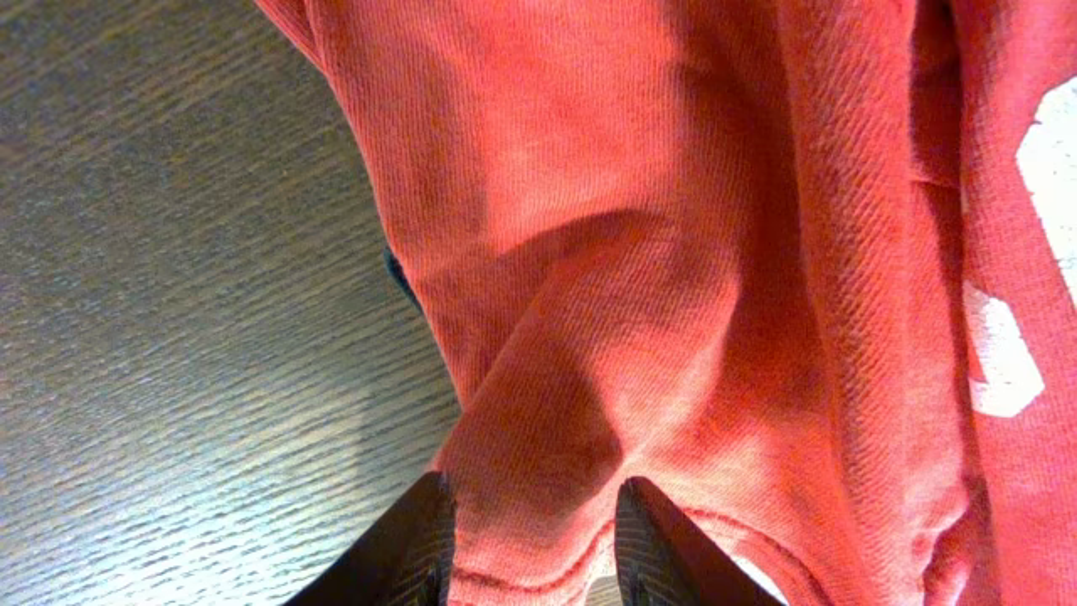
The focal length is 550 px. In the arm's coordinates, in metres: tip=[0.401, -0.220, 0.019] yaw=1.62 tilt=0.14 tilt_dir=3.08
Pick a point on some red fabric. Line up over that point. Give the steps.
Red fabric: at (675, 170)
Going straight down, the gripper lands at: (532, 501)
Gap right in the picture ~ 0.023 m
Gap up in the picture ~ 0.056 m
Picture right, in the arm's axes = (cos(yaw), sin(yaw)) = (cos(1.62), sin(1.62)) = (-0.049, 0.999)
Picture up, in the arm's axes = (-sin(yaw), cos(yaw)) = (-0.999, -0.049)
Move = gap right * picture right + gap up * picture up = 0.023 * (-0.049, 0.999) + 0.056 * (-0.999, -0.049) = (-0.057, 0.020) m
New position = tip + move = (0.401, -0.220) + (-0.057, 0.020) = (0.344, -0.200) m
Distance to move = sqrt((-0.057)**2 + 0.020**2) = 0.060 m
Already lined up (within 0.02 m)? 0.060 >= 0.02, so no
